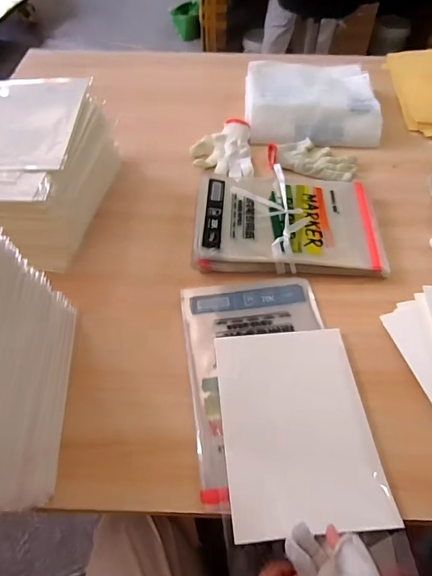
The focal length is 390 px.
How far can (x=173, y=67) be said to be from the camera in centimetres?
100.2

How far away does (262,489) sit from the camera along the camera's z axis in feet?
1.573

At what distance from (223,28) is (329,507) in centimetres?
266.4

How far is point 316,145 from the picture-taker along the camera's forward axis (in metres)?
0.890

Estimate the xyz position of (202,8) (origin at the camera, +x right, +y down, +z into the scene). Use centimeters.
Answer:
(-8.0, -164.2, 231.2)

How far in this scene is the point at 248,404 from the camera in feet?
1.808

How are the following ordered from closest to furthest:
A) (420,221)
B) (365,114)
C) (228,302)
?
(228,302) < (420,221) < (365,114)

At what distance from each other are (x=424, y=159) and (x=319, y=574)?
816mm

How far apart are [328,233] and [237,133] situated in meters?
0.340

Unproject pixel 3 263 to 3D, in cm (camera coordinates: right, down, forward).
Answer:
(-23.1, -2.7, 42.7)

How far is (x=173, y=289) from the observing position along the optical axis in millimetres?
669

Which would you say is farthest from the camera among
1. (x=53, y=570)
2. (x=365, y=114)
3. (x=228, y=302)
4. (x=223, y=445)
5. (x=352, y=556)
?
(x=53, y=570)

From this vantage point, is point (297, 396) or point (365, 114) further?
point (365, 114)

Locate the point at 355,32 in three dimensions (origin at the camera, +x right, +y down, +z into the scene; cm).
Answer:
(83.5, -153.4, 236.0)

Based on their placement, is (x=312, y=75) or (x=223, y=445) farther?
(x=312, y=75)

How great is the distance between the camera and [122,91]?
95.2 centimetres

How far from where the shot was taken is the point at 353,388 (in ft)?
1.808

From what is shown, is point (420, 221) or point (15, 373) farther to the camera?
point (420, 221)

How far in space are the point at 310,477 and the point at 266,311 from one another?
250 millimetres

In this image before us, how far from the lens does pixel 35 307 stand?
1.629 feet

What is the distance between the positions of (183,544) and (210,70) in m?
1.039

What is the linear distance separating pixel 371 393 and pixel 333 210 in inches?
13.71

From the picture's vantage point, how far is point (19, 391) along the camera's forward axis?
0.443 metres
